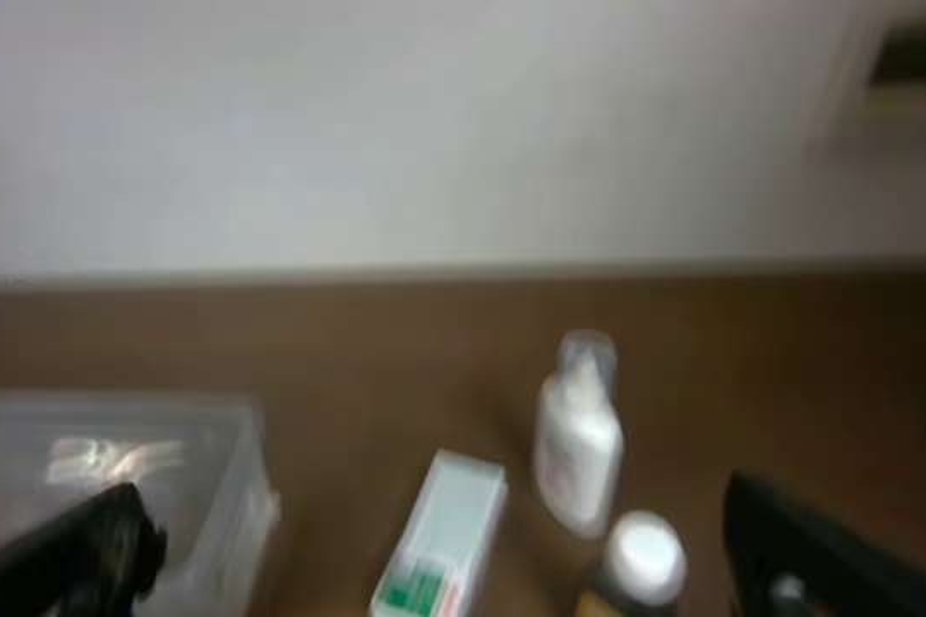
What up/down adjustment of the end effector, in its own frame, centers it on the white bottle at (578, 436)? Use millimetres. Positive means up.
-142
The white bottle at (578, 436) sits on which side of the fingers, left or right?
right
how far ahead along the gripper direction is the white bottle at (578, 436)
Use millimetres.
205
